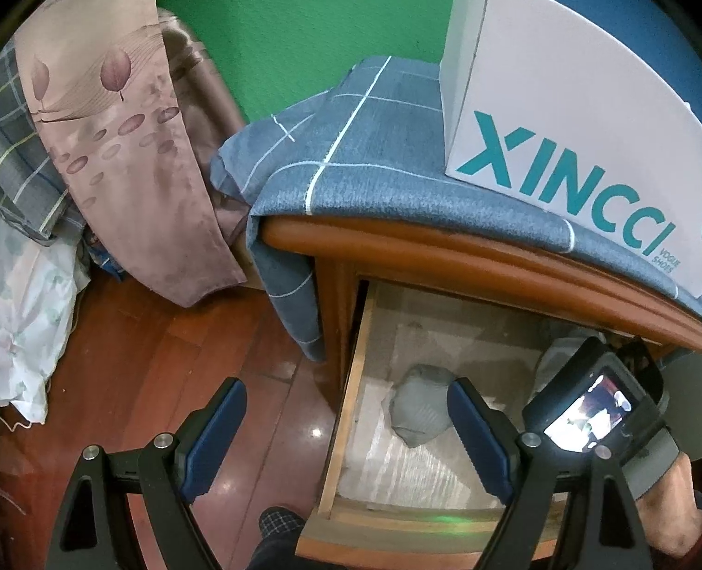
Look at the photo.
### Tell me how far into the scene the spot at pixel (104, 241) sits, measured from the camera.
The camera is 15.3 inches from the spot at pixel (104, 241).

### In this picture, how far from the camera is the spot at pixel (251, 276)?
Looks like 23.9 inches.

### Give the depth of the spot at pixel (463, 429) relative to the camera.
Depth: 3.6 inches.

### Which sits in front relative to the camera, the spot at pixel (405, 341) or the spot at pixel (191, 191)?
I'd say the spot at pixel (405, 341).

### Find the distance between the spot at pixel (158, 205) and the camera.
16.6 inches.

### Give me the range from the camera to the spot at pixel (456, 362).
Maybe 12.5 inches.

